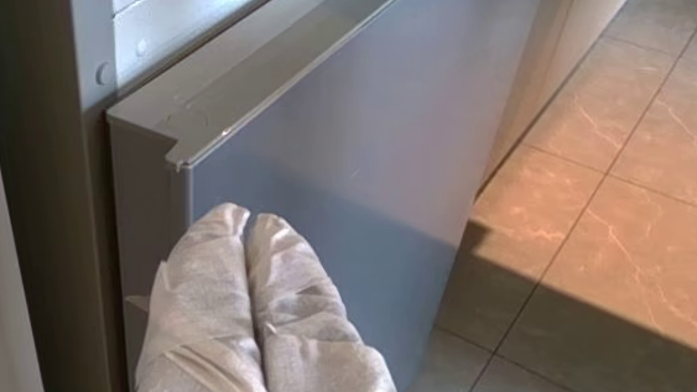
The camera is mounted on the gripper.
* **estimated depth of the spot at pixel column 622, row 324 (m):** 1.45
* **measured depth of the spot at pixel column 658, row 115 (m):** 1.96
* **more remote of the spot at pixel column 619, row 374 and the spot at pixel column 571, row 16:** spot at pixel column 571, row 16
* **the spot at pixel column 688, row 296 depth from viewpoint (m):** 1.53
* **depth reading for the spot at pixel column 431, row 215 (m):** 0.85
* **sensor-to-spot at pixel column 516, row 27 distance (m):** 0.86
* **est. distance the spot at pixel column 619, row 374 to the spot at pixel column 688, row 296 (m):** 0.25
